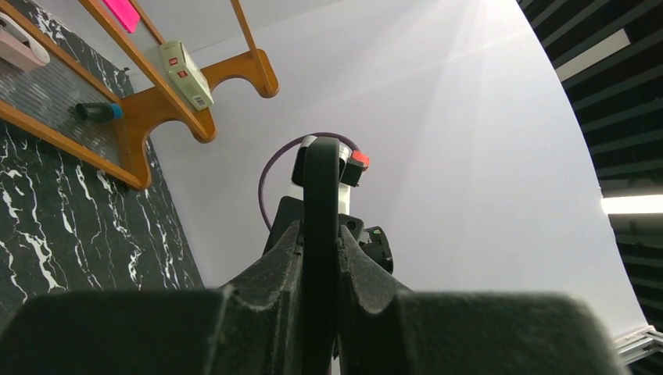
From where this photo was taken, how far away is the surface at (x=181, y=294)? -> 3.4 cm
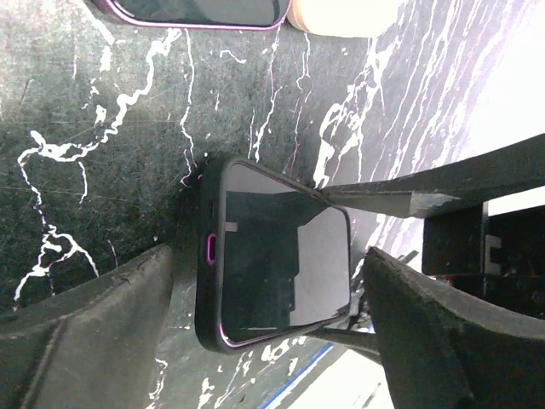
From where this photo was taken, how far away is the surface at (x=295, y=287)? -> 17.6 cm
